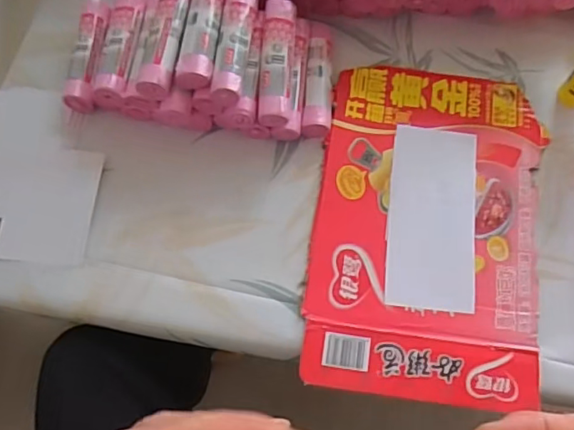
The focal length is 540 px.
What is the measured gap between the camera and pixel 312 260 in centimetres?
48.3

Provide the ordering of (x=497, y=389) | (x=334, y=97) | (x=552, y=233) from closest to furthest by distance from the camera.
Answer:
(x=497, y=389) < (x=552, y=233) < (x=334, y=97)

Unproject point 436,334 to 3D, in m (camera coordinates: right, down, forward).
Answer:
(0.127, 0.101, 0.456)

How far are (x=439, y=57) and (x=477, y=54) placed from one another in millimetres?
41

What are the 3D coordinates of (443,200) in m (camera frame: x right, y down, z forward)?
(0.146, -0.014, 0.500)

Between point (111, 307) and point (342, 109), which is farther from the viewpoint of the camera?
point (342, 109)

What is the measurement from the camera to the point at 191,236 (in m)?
0.495

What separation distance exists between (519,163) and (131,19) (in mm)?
390

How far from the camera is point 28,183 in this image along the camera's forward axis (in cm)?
50.1

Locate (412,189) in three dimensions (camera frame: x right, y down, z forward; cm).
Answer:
(11.8, -2.4, 50.4)

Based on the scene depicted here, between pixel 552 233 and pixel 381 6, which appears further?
pixel 381 6

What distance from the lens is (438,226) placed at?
1.612ft

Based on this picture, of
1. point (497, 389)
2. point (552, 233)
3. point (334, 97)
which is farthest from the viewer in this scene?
point (334, 97)

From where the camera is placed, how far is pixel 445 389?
442 mm

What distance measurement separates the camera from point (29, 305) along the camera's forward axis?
18.29 inches

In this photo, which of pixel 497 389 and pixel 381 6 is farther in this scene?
pixel 381 6

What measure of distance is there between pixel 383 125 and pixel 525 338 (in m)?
0.232

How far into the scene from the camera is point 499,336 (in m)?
0.451

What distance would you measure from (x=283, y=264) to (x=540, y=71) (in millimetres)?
328

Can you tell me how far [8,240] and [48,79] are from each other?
0.167m

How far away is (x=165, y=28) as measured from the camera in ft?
1.614

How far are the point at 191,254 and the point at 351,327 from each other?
0.155 m

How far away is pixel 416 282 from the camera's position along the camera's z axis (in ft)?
1.552
